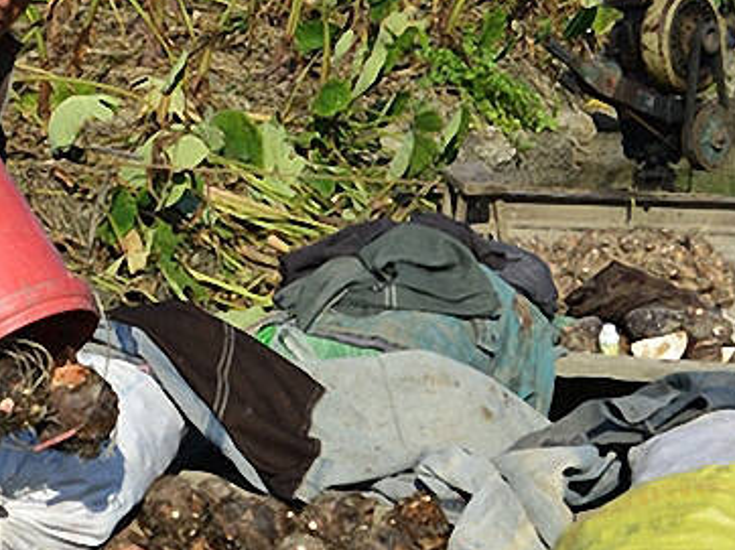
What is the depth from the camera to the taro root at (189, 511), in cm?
459.0
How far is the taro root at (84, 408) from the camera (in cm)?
397.9
